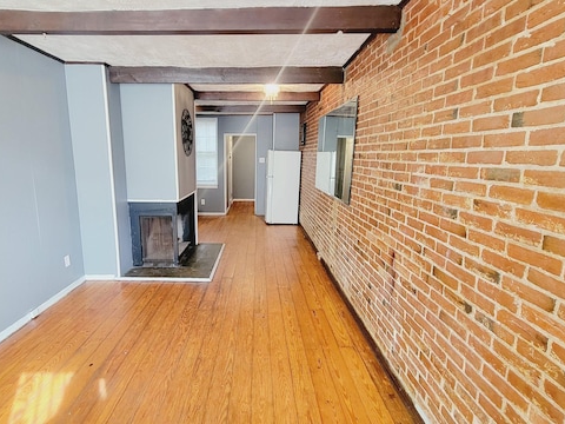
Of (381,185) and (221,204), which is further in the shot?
(221,204)

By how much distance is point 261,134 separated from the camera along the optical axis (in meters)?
7.19

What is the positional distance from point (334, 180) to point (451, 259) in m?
2.30

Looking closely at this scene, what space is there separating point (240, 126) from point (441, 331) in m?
6.71

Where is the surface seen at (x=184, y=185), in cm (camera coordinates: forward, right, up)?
(392, -139, 37)

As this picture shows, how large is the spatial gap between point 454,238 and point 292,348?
1.48 meters

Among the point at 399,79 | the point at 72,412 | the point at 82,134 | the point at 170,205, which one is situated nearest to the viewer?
the point at 72,412

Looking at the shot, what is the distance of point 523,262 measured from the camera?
3.82 ft

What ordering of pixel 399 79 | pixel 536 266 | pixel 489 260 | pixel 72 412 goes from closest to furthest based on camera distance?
pixel 536 266 < pixel 489 260 < pixel 72 412 < pixel 399 79

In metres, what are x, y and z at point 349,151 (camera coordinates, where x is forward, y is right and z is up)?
(3.17, 0.67, 0.64)

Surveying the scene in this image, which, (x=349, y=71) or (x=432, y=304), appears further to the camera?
(x=349, y=71)

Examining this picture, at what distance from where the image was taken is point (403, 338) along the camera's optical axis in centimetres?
202

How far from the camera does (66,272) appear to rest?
2930 mm

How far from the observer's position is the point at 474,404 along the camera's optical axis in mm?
1382

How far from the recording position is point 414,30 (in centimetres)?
193

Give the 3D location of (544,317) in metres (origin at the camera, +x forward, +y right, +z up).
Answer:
(1.09, 0.86, -0.35)

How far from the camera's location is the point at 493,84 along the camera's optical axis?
1.31 meters

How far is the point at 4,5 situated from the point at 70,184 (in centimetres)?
170

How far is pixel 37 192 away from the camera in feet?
8.20

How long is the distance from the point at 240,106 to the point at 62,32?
4.37 meters

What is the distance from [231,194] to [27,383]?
24.0ft

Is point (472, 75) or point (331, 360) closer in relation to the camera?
point (472, 75)

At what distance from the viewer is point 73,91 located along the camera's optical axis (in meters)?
2.93
